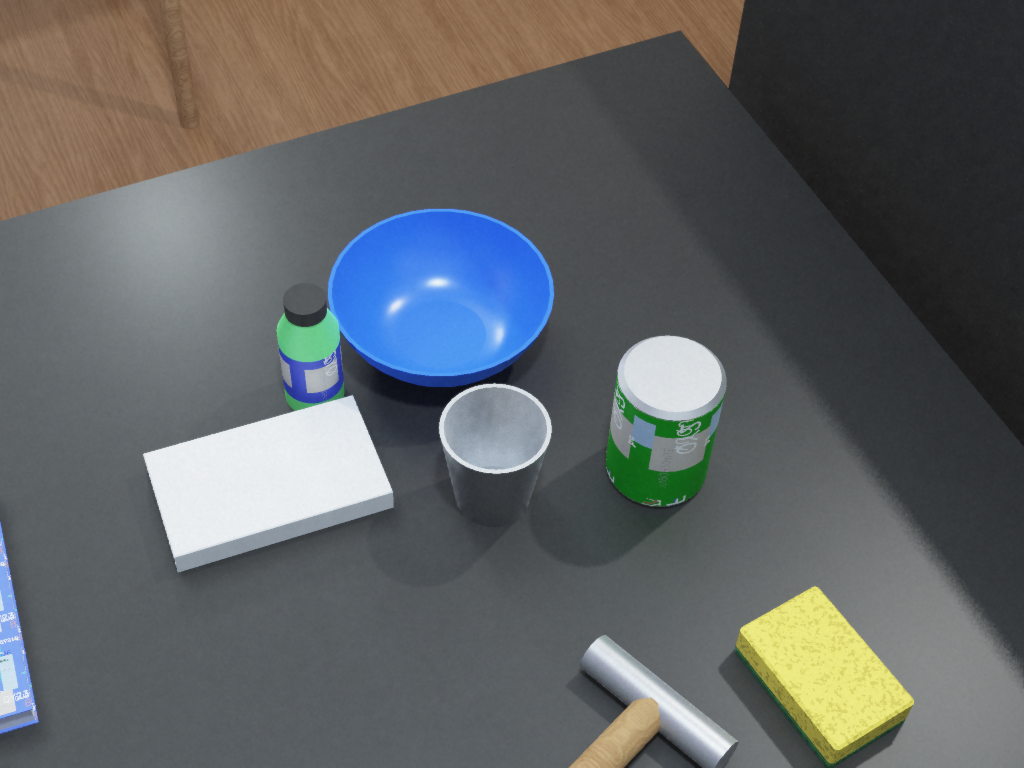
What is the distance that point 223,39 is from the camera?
7.671 feet

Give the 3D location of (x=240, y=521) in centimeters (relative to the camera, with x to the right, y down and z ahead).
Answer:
(-18.7, 9.5, 105.4)

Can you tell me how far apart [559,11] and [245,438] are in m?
1.474

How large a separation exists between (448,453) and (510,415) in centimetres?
7.0

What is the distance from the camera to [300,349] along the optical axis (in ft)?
3.547

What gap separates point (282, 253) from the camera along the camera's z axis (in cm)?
124.2

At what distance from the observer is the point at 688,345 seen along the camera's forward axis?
104.9 cm

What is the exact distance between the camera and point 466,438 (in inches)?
42.54

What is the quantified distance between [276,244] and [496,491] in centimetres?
33.7

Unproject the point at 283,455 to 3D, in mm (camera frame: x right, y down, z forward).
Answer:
(-163, 51, 1090)

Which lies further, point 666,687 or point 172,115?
point 172,115

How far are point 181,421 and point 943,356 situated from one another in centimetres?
58.8

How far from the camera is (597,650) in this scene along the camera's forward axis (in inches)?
39.13

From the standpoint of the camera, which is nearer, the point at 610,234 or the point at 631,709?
the point at 631,709

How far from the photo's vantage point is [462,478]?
103.4 centimetres

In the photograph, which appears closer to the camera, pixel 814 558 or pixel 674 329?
pixel 814 558

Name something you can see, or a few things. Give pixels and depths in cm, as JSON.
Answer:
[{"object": "box", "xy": [267, 482], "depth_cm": 107.5}, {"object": "bowl", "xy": [440, 296], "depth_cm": 121.1}]

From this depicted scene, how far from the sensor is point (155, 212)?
126.6 cm
